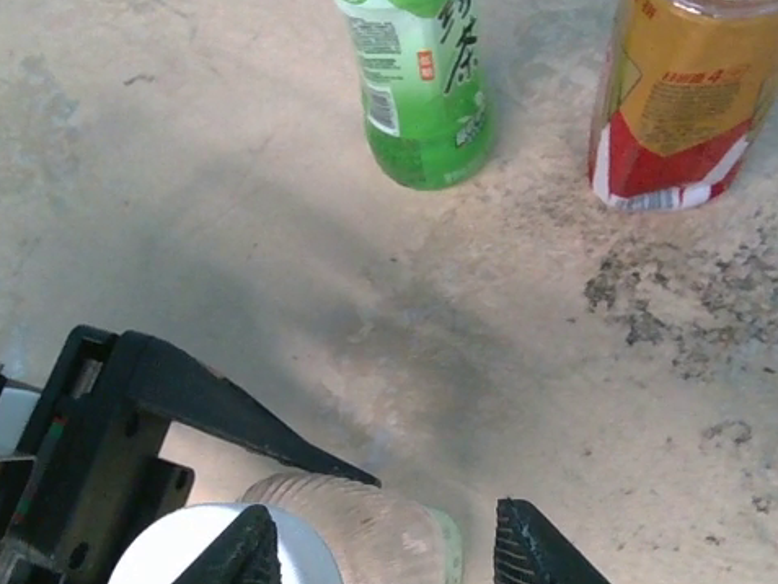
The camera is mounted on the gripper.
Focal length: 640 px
Which side of the green bottle near column 418, row 77, right or left as the camera sees it, would you poke so that it slides farther from the amber bottle near column 687, row 77?
Answer:
Right
Suppose the amber bottle near column 687, row 77 gets flicked horizontally so it leaves the picture as soon as possible. Does it go right or left?
Answer:
Right
